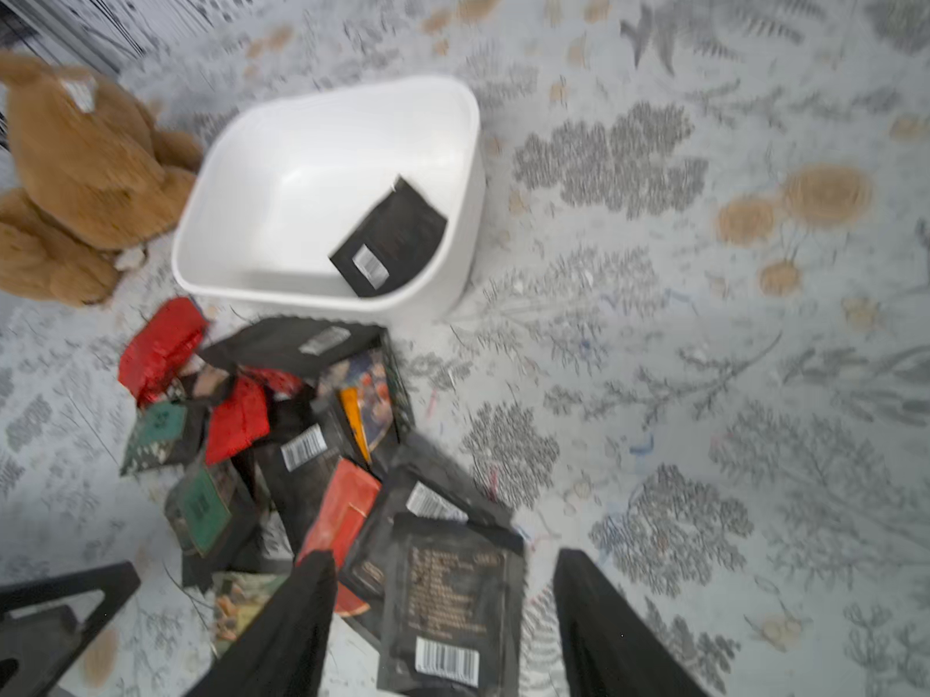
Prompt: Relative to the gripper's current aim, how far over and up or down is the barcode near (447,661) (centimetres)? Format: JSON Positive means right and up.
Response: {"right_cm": 0.1, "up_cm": -15.6}

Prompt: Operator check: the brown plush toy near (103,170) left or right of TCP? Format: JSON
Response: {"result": "left"}

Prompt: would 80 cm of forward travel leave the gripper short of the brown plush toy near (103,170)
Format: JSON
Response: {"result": false}

